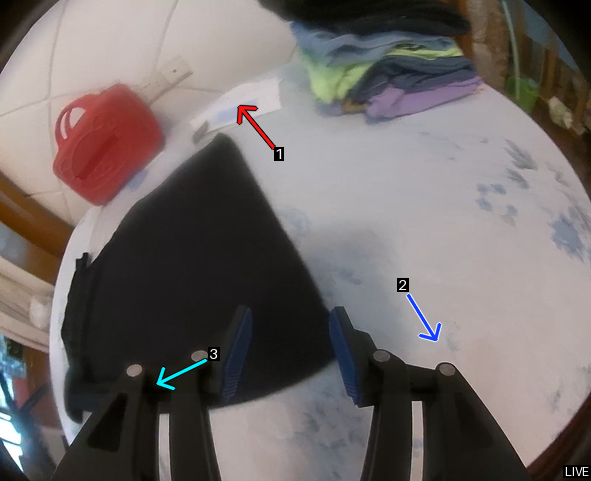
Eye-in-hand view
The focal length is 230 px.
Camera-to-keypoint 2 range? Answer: About 145 millimetres
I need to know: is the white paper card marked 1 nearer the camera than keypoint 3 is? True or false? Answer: False
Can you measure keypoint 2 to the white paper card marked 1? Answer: About 501 millimetres
